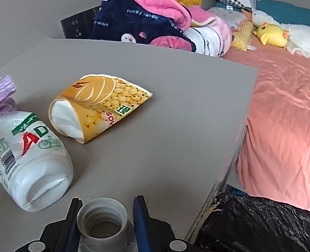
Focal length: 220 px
| excess range of point [106, 30] relative to point [200, 108] | 31.1 cm |
| point [151, 5] depth from viewpoint | 52.9 cm |
| closer to viewer point [30, 251] vs point [161, 226] | point [30, 251] |
| distance camera to point [44, 51] | 43.1 cm |
| estimated depth of point [229, 235] | 27.2 cm |
